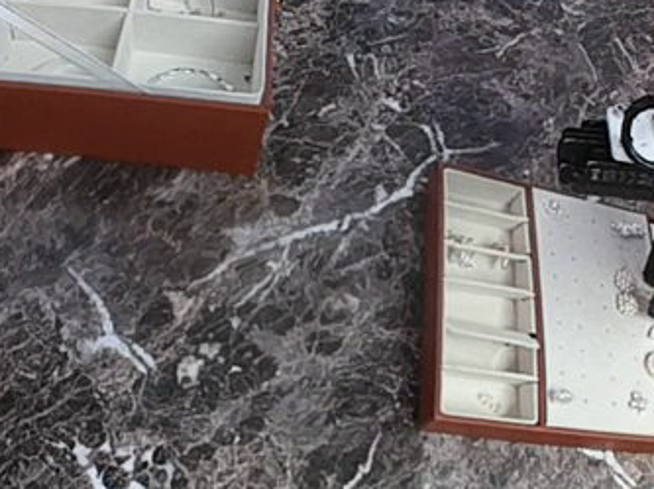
How far is it from the spot at pixel (568, 132) over to the spot at pixel (177, 158) in meters?

About 0.209 m

How far is it from the spot at pixel (42, 488) over to the spot at pixel (452, 148) in meters?

About 0.315 m

How far is it from the spot at pixel (592, 103) over to the spot at pixel (199, 181) in meters?

About 0.312 m

How far from the camera would you say the spot at pixel (592, 103) is in meters?

About 0.493 m

At what distance from the camera does the spot at pixel (568, 132) appear in meters?

About 0.309 m

Which has the lower depth value, the spot at pixel (452, 148) or the spot at pixel (34, 256)?

The spot at pixel (34, 256)

From the camera's viewpoint, is the spot at pixel (42, 488) closer in than the spot at pixel (177, 158)? True or false?

True

Give me the range from the camera to the spot at pixel (199, 181). In meters, please.

About 0.376 m

